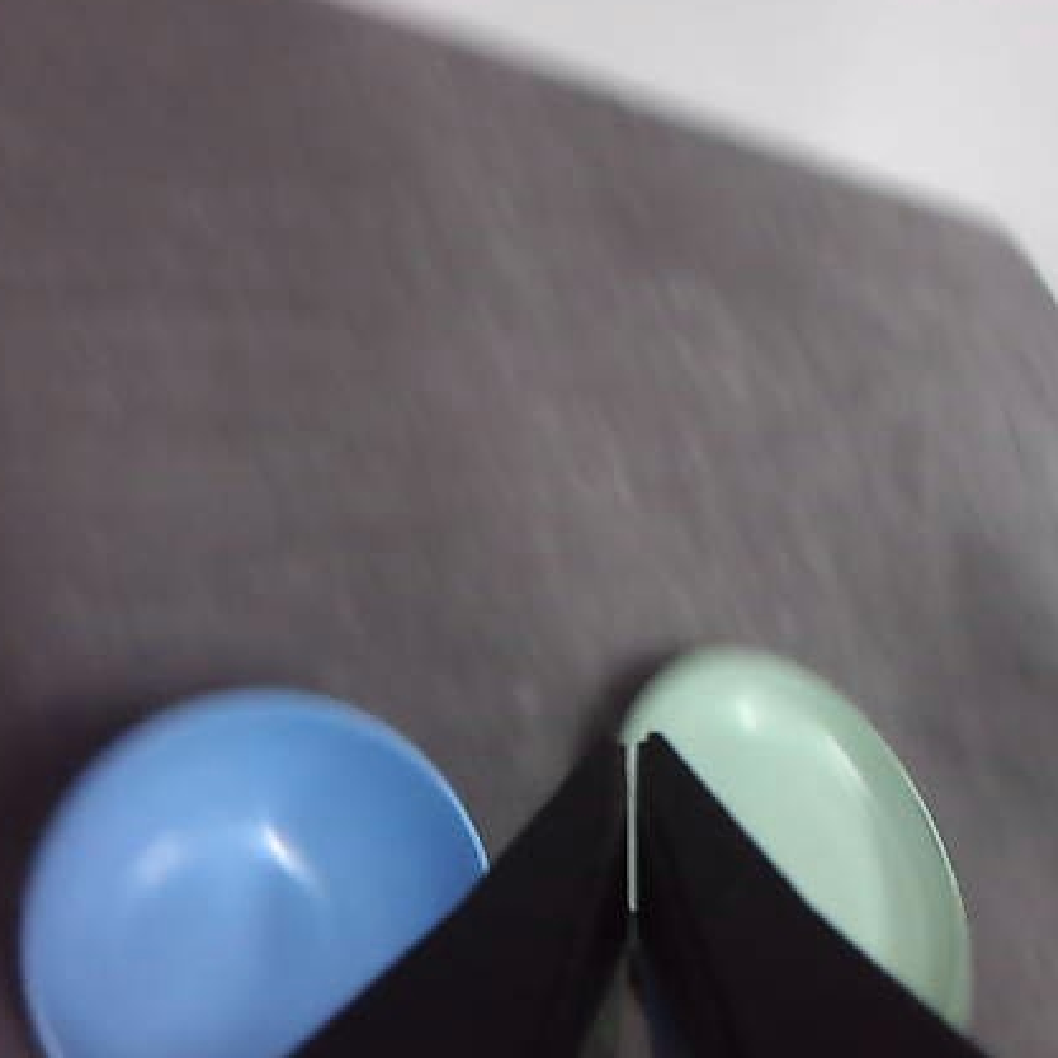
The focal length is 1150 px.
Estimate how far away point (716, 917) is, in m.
0.08
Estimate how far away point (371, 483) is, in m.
0.51
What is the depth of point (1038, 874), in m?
0.64
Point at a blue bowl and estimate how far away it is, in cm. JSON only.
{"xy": [262, 846], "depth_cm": 38.6}
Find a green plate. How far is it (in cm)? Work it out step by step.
Pixel: (770, 734)
Endpoints: (672, 665), (965, 924)
Size in the image = sqrt((965 - 672)^2 + (924 - 665)^2) = 391 px
Real size ≈ 18.8 cm
Distance = focal length * real size / size in the image = 1150 * 18.8 / 391 = 55.3 cm
